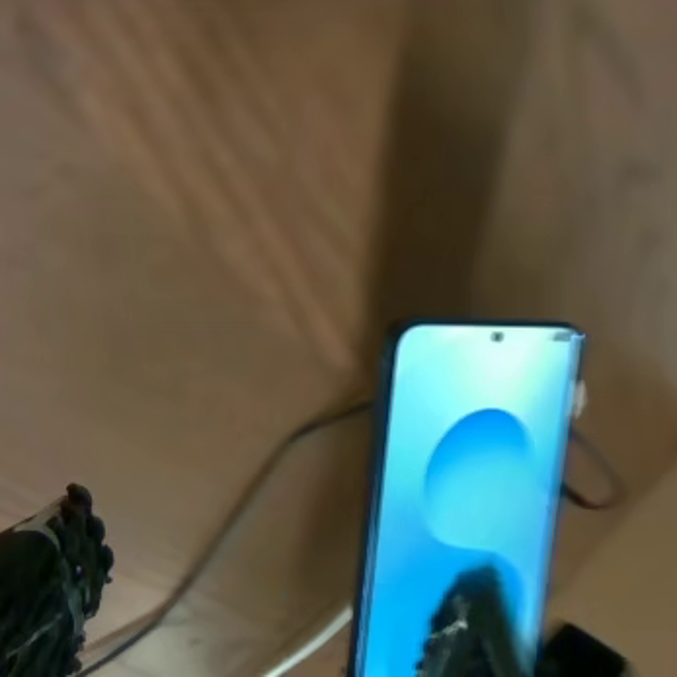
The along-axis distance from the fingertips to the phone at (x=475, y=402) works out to 9 centimeters.
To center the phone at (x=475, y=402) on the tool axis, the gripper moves 2 centimeters right and 3 centimeters down.
